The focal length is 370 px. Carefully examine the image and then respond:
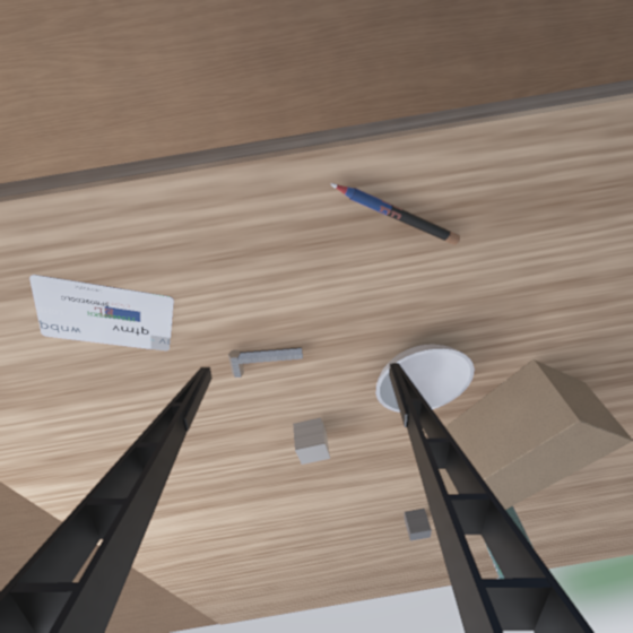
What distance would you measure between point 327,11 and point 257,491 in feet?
2.750

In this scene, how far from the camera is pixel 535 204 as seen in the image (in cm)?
24.1

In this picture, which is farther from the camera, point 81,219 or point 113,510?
point 81,219

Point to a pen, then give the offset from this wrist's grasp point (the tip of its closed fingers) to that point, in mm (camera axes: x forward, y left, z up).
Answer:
[398, 214], offset (70, -57, 86)

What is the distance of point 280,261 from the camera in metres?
0.247

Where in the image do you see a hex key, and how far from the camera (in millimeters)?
[261,356], 294 millimeters

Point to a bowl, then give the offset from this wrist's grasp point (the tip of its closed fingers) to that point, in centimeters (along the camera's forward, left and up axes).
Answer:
(428, 374), offset (18.2, -11.0, -3.0)

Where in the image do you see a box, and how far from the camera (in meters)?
(535, 432), 0.324 meters

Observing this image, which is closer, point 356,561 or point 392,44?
point 356,561

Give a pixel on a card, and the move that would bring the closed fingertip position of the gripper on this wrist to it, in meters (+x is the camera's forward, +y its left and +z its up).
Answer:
[102, 313], offset (0.101, 0.142, 0.025)

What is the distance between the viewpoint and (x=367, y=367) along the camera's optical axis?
1.081 ft

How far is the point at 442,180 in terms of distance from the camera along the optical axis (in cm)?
22.3

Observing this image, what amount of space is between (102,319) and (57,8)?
0.746 m

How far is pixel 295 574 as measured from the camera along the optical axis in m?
0.703

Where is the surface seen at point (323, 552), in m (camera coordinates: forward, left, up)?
(0.637, -0.013, -0.406)

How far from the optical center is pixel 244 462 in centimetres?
41.2

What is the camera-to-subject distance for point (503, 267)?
272mm

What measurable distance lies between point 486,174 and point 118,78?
81.0cm

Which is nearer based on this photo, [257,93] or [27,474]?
[27,474]

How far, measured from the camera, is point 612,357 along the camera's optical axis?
361 millimetres

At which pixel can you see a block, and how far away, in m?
[311,441], 0.354 m

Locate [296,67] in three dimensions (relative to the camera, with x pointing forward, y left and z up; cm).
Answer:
(75.5, 4.0, 50.9)

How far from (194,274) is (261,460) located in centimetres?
25.3
